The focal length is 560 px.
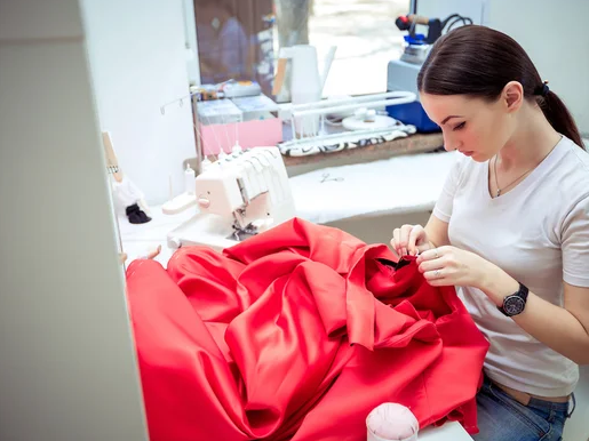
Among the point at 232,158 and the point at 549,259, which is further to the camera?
the point at 232,158

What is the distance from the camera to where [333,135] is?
2.70 meters

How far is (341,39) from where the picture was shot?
3.19 metres

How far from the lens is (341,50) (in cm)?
321

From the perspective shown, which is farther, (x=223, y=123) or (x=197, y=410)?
(x=223, y=123)

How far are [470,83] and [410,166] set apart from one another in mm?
1526

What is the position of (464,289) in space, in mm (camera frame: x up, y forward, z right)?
(-169, 1372, 416)

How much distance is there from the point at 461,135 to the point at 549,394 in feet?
1.99

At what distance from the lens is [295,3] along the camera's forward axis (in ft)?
9.53

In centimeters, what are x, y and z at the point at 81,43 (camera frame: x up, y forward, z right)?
(10, 33, -12)

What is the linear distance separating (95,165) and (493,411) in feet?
3.69

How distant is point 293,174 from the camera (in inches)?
104

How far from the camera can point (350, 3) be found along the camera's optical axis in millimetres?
3086

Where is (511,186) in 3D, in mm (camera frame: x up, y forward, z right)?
(77, 1281, 495)

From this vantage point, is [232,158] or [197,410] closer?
[197,410]

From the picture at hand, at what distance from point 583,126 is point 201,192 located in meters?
2.17

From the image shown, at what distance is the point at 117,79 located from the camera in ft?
6.93

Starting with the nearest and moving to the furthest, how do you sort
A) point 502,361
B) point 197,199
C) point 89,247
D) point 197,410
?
1. point 89,247
2. point 197,410
3. point 502,361
4. point 197,199

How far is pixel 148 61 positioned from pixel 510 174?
1.45m

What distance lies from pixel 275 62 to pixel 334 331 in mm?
2178

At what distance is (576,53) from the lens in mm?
2767

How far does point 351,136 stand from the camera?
8.89ft

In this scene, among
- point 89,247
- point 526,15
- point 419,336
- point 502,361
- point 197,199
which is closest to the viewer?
point 89,247
